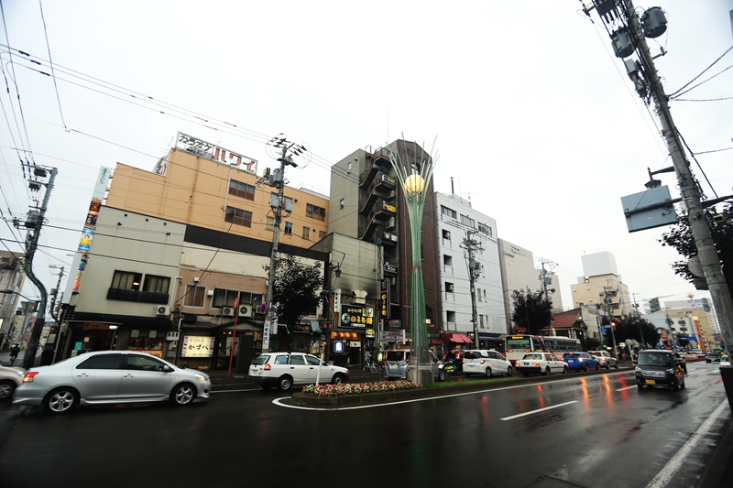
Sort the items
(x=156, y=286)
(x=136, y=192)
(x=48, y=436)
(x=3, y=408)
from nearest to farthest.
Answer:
(x=48, y=436) < (x=3, y=408) < (x=156, y=286) < (x=136, y=192)

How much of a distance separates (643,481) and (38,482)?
795cm

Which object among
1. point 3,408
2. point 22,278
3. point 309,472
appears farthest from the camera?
point 22,278

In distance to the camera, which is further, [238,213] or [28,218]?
[238,213]

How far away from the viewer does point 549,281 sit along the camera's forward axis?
5084 centimetres

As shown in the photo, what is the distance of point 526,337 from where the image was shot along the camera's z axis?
30391 millimetres

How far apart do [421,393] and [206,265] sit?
2054cm

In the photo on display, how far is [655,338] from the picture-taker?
67750 mm

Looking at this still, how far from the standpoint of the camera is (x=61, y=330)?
74.8 ft

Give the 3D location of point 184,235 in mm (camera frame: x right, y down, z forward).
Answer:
(-14062, -638, 26500)

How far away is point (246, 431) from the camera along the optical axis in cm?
716

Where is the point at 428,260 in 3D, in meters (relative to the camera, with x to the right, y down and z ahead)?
(7.54, 2.01, 41.81)

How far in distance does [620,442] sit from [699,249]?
6.14 metres

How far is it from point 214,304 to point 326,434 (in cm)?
2224

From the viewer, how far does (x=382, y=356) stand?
33188mm

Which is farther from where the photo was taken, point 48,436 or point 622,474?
point 48,436

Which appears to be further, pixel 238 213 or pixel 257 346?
pixel 238 213

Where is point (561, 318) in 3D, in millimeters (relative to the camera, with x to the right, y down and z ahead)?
(34527, 13161, 60781)

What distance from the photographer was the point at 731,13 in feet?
26.2

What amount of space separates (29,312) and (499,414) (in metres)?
48.4

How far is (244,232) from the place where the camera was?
3725cm

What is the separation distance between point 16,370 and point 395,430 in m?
12.5

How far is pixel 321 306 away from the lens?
104 ft
